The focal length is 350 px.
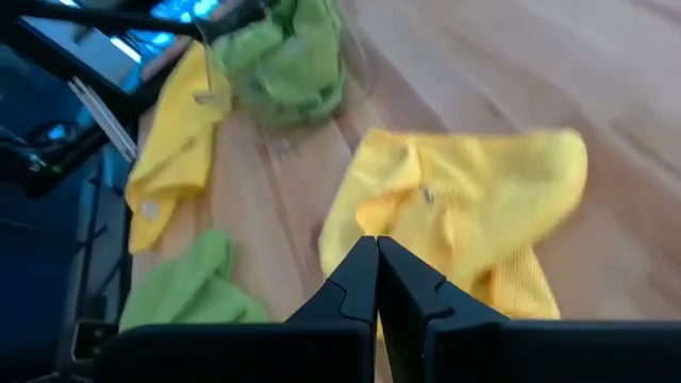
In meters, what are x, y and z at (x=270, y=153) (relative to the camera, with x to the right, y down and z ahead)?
(-0.091, -0.047, 0.413)

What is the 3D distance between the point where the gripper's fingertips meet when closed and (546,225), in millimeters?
157

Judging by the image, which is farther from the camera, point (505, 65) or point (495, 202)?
point (505, 65)

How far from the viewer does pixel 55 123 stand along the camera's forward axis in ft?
7.14

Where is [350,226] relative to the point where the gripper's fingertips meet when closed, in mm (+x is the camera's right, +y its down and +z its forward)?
(-8, 9, 183)

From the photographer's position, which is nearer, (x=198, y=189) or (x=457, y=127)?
(x=457, y=127)

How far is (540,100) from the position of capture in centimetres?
28.5

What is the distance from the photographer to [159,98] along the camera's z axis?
2.062ft

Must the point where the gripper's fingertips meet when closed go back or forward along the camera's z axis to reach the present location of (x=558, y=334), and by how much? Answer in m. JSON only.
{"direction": "back", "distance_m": 0.075}

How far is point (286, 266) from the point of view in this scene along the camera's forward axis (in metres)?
0.33

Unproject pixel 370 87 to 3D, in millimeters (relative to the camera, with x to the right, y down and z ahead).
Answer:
(27, -117, 386)

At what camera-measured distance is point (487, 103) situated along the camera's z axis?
1.006 ft

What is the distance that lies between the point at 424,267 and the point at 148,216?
427mm

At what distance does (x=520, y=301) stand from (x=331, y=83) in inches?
11.16

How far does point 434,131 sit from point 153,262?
0.36 meters

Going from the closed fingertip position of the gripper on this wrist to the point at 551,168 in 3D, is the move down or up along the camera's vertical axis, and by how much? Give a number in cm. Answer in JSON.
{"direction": "up", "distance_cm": 3.5}

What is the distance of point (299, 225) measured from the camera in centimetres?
34.2

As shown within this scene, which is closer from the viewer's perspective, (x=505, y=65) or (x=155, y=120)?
(x=505, y=65)

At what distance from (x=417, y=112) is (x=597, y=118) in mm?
146

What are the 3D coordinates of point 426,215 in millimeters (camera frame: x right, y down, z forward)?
(57, 16, 250)

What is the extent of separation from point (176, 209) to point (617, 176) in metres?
0.46

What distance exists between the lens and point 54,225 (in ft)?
7.38

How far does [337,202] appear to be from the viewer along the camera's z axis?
1.050 feet

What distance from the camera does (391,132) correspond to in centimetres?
34.3

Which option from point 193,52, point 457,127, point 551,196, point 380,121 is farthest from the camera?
point 193,52

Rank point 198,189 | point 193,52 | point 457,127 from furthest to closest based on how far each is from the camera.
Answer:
point 193,52
point 198,189
point 457,127

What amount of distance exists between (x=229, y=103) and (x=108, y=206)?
2382mm
